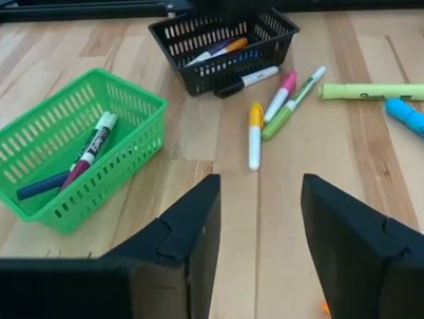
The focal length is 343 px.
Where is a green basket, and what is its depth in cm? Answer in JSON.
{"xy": [30, 167], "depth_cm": 33.8}
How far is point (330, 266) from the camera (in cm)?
8.3
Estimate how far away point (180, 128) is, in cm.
37.6
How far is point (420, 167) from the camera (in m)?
0.317
